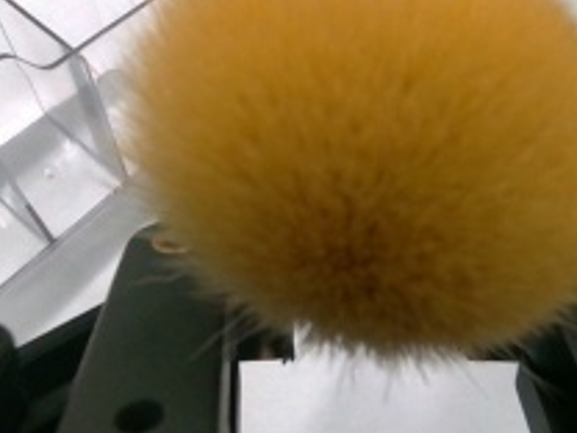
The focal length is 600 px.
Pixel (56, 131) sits 0.217 metres from the camera.
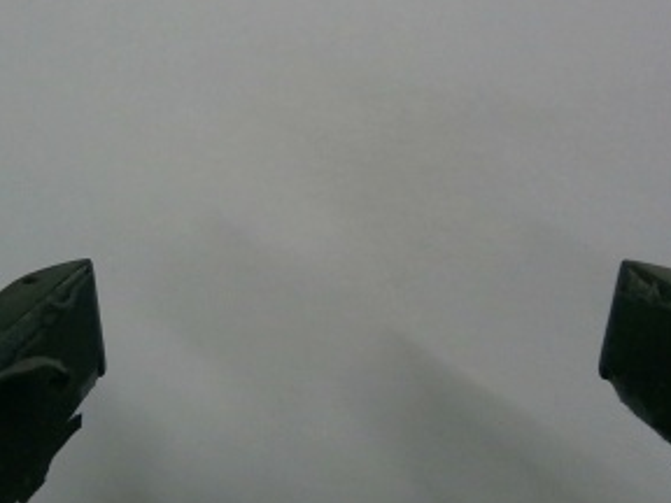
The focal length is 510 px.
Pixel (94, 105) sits 0.197 metres from the camera.
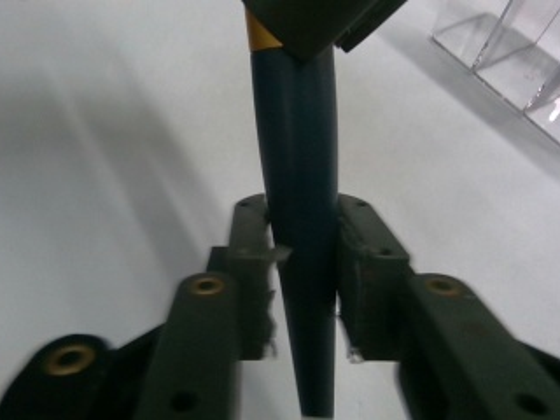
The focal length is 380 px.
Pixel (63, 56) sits 0.246 metres from the camera.
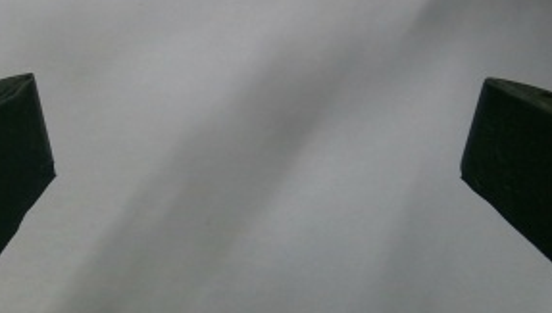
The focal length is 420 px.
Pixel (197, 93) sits 0.160 metres from the camera.
